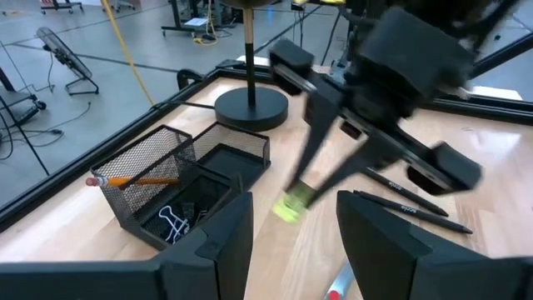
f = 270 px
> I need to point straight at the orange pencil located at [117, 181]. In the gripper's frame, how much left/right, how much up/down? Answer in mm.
In the gripper frame, pointing the fingers straight at the orange pencil located at [117, 181] calls for a shift of 158 mm to the left and 60 mm down.
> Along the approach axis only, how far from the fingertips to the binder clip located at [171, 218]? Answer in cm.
Roughly 18 cm ahead of the tips.
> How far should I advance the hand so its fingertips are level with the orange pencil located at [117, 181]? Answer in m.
About 0.14 m.
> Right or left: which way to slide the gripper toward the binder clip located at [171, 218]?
I'd say left.
